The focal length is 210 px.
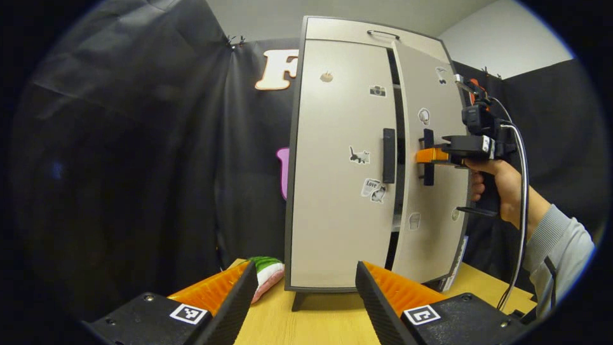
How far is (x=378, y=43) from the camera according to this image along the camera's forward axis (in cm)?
48.7

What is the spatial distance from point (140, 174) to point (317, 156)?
0.48 metres

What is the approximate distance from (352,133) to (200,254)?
780 millimetres

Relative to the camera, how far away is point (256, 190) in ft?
3.00

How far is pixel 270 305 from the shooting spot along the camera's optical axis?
52.3 cm

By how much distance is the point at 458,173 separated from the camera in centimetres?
44.0

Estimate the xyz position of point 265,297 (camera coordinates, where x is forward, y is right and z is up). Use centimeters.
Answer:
(57.1, -14.4, -48.9)

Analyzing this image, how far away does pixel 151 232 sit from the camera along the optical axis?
0.44 metres

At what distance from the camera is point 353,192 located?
46.9 cm

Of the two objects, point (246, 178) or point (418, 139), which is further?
point (246, 178)

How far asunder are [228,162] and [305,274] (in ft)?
2.17

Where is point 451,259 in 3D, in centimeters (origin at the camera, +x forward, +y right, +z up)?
(45.3, 44.9, -30.1)

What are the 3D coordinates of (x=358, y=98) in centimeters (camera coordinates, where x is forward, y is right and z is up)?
(47.5, 13.2, 21.6)

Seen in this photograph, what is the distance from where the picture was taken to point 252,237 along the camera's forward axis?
2.980ft

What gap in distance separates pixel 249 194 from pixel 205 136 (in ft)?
1.17

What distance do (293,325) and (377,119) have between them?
2.267 feet

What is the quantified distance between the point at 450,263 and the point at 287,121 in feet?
3.09

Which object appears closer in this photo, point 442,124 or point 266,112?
point 442,124

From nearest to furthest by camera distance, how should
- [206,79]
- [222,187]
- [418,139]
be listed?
[418,139] → [206,79] → [222,187]

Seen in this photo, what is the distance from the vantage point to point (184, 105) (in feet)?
1.96

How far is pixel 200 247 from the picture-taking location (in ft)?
2.34

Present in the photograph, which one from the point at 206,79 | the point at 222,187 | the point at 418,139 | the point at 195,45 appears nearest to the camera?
the point at 418,139

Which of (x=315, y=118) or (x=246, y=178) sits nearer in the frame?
(x=315, y=118)
